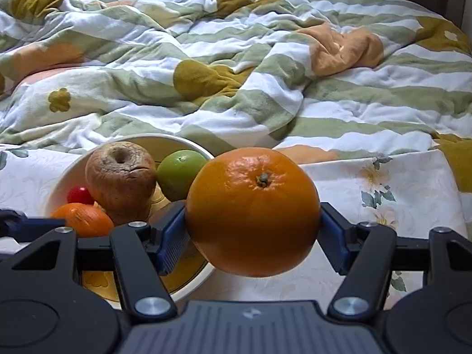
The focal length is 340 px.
teleop here, will the large smooth orange located at (252, 204) fit between the pads at 2cm open? Reply YES or NO. NO
which one closer to camera, the small red tomato or the cream oval bowl? small red tomato
How far does the small red tomato located at (78, 194) sit from the large smooth orange located at (252, 204), in centimetres? Number only. 25.3
